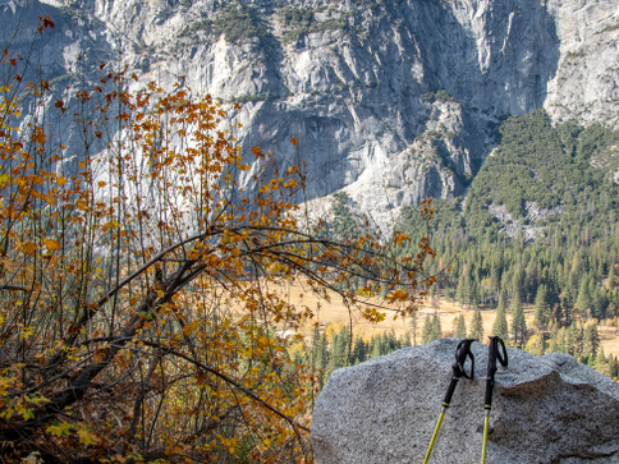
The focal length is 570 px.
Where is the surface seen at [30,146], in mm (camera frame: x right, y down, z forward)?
(-3708, -1144, 8074)

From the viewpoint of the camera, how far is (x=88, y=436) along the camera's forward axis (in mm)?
6304

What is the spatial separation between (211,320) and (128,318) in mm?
1269

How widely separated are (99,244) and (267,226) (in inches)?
163

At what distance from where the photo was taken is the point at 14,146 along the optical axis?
7325 mm

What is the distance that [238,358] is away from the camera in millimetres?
8439

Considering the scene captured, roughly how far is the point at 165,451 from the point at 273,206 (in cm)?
384

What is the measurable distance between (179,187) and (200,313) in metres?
1.91

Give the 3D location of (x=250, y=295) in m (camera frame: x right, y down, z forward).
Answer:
(-0.82, 0.92, 8.34)

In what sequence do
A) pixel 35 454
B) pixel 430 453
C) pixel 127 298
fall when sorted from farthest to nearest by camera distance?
1. pixel 127 298
2. pixel 35 454
3. pixel 430 453

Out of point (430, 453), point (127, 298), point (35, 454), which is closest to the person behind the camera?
point (430, 453)

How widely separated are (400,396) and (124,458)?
5045 millimetres

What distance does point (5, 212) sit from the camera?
7.23 metres

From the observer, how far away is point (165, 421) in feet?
35.2

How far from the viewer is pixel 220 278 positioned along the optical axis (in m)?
8.24

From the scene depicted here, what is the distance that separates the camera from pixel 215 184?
8.85 m

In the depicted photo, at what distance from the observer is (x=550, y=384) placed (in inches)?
143

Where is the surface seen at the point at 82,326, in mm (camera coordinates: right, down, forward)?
(-2939, 1246, 7811)

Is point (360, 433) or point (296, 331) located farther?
point (296, 331)

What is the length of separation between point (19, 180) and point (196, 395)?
4.93m

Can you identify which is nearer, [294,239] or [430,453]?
[430,453]

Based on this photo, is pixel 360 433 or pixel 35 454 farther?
pixel 35 454

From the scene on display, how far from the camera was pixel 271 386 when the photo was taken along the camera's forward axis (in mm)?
8338
